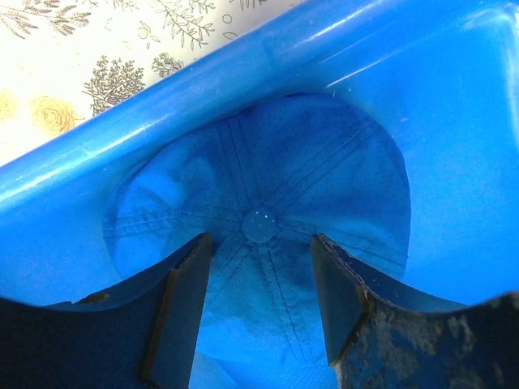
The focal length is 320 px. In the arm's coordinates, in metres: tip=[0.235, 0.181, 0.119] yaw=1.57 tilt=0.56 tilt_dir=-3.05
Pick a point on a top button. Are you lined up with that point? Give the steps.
Top button: pixel (259, 225)
Going straight down, the gripper lands at: (263, 223)
Offset right in the picture ≈ -0.001 m
Offset up in the picture ≈ -0.001 m
Picture right, in the arm's axes = (cos(yaw), sin(yaw)) = (cos(1.57), sin(1.57)) = (0.001, 1.000)
Picture up, in the arm's axes = (-sin(yaw), cos(yaw)) = (-1.000, 0.001)
Move = offset right × picture right + offset up × picture up = -0.001 × (0.001, 1.000) + (-0.001) × (-1.000, 0.001) = (0.001, -0.001) m
Target = tip + move = (0.235, 0.181) + (0.001, -0.001) = (0.236, 0.180) m
Distance to move = √(0.001² + (-0.001)²) = 0.001 m
Lined up (within 0.02 m)? 0.001 < 0.02, so yes
